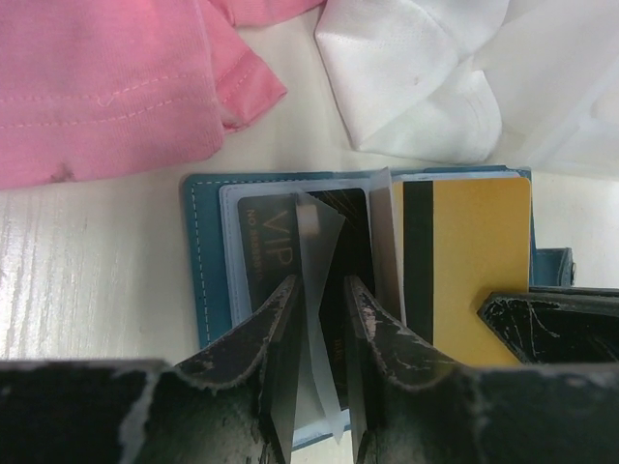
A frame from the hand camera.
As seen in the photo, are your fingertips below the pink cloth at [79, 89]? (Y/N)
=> Y.
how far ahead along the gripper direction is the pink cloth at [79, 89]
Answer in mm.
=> 6
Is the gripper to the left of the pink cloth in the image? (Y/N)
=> N.
